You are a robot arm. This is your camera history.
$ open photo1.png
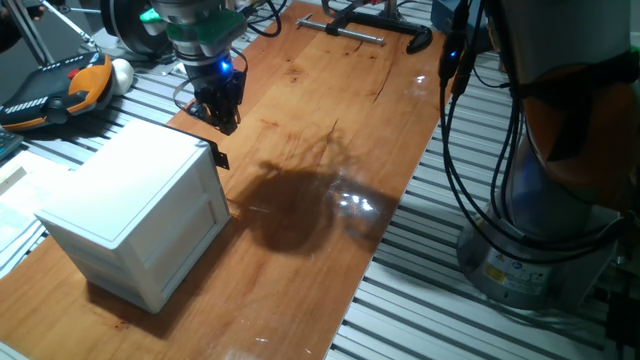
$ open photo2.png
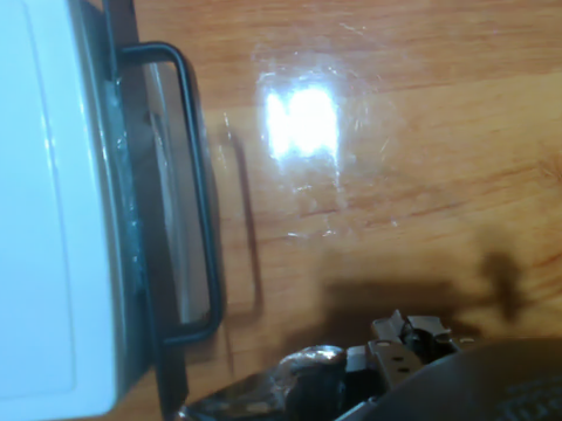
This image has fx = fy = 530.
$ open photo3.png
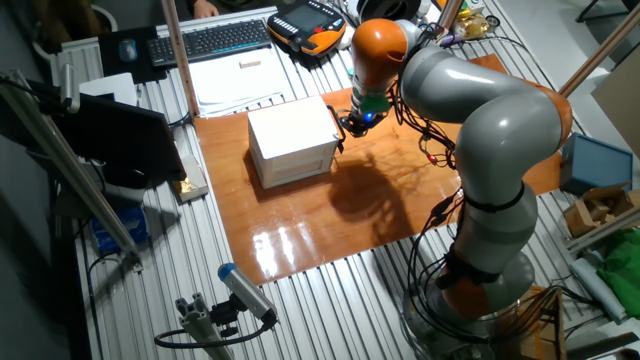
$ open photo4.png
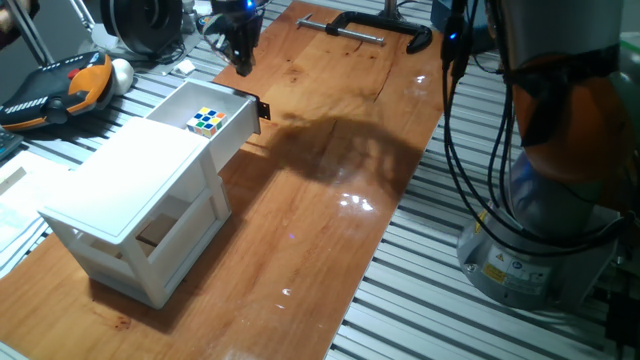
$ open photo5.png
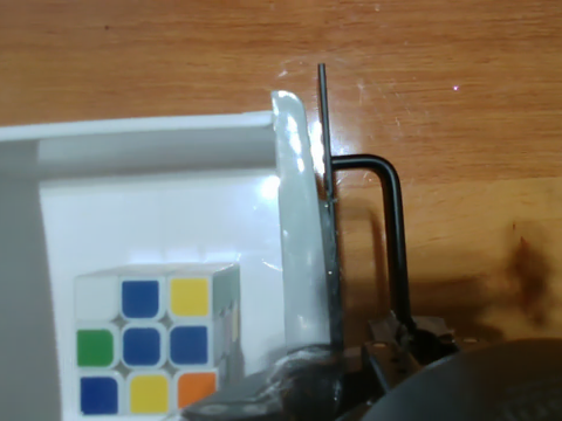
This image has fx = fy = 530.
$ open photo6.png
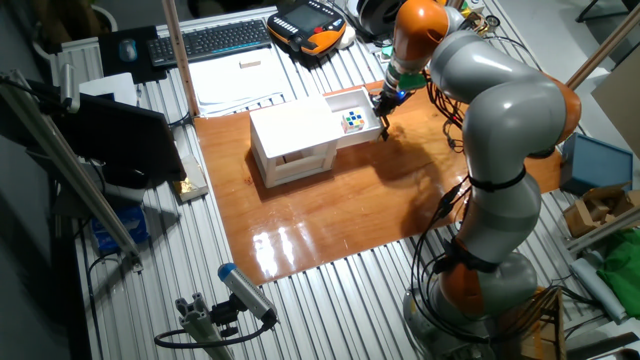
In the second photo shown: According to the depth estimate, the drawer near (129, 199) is 0.228 m from the camera.
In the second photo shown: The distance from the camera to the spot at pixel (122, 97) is 0.232 m.
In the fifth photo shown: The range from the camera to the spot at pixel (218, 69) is 0.376 m.
